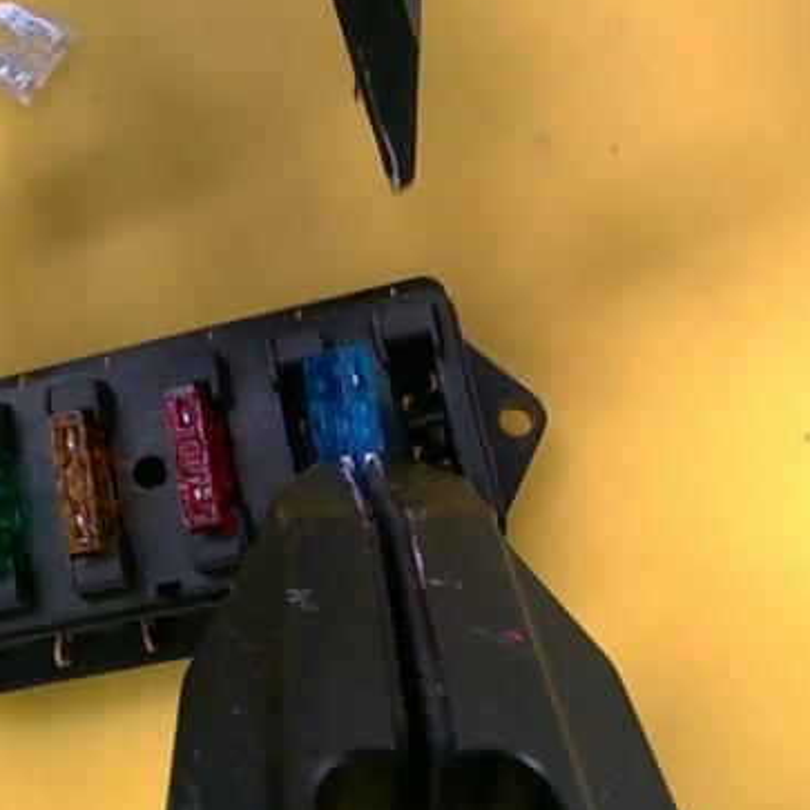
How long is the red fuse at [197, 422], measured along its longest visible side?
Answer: Approx. 20 mm.
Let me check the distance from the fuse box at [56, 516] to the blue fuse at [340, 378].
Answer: Approx. 45 mm.
